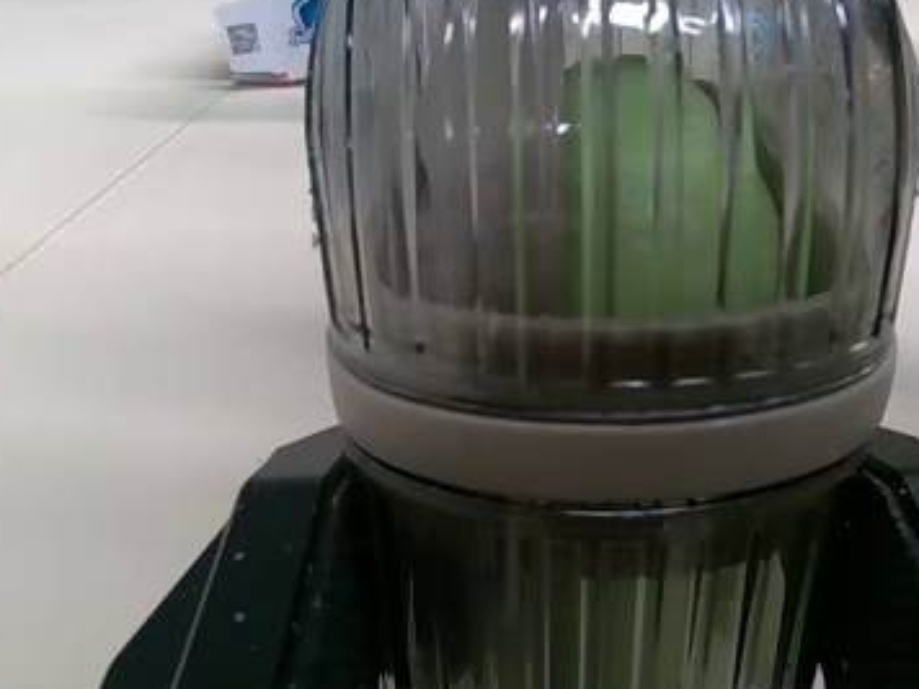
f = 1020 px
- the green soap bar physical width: 0.5 inches
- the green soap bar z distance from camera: 2.4 inches
